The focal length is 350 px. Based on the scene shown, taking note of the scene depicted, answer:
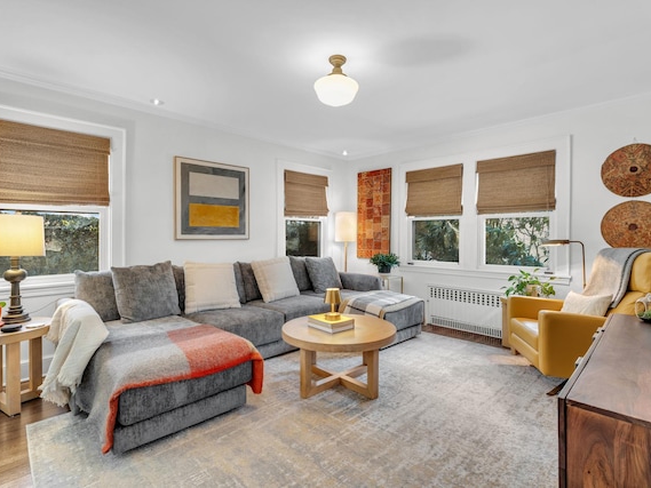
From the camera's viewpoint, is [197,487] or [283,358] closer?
[197,487]

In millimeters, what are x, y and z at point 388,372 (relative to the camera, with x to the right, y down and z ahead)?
(548, 1112, 3035)

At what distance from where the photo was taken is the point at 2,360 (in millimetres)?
2622

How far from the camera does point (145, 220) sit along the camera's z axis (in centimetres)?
355

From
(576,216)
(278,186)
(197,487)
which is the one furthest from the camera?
(278,186)

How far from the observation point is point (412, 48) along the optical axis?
7.77 ft

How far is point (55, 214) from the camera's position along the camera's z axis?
3.11 meters

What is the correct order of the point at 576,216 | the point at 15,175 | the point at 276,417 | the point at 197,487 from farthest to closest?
1. the point at 576,216
2. the point at 15,175
3. the point at 276,417
4. the point at 197,487

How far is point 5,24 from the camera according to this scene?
7.09ft

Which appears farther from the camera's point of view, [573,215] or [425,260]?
[425,260]

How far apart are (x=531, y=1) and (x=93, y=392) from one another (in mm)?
3292

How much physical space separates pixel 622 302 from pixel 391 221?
9.60 ft

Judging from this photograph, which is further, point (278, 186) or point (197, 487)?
point (278, 186)

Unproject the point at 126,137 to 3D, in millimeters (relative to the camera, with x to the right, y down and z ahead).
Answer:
(-1913, -1023, 3424)

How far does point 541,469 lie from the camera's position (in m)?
1.75

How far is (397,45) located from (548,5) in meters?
0.86

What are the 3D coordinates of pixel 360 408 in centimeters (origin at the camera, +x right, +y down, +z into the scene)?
(24, 113, 240)

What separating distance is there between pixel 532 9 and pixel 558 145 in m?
2.05

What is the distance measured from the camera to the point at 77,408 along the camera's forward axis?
2343 mm

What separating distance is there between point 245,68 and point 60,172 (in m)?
1.84

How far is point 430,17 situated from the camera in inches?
79.8

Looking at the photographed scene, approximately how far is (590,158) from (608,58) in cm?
116

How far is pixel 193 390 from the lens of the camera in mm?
2111
